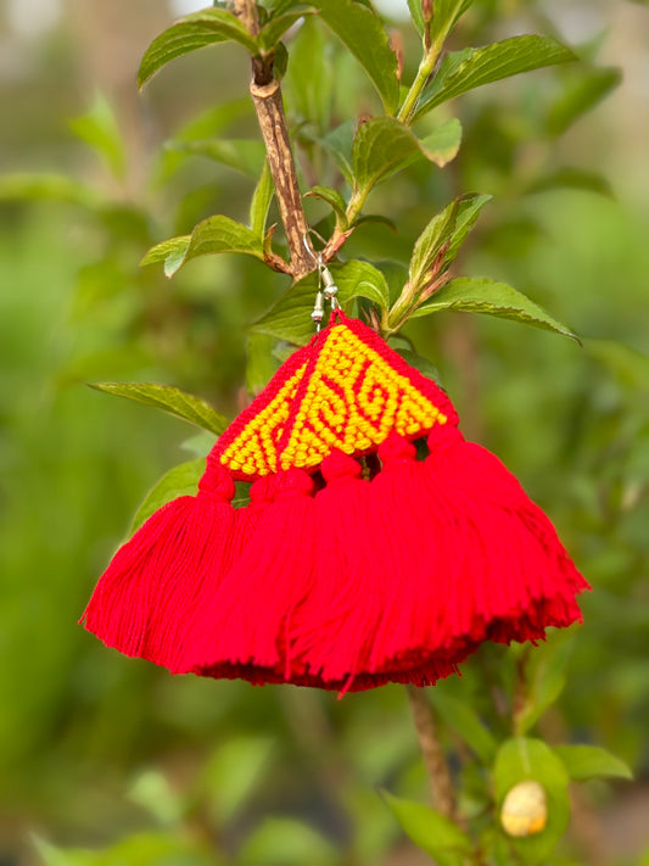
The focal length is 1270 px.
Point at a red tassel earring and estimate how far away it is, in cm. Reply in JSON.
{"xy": [340, 536], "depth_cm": 23.8}
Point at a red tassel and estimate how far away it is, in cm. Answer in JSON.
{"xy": [413, 571], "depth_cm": 22.8}
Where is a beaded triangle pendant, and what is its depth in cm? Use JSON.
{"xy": [333, 403], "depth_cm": 25.1}
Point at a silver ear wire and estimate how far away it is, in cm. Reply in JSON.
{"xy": [323, 281], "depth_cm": 26.6}
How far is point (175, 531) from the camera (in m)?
0.253
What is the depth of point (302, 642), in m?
0.231
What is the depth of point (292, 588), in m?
0.235
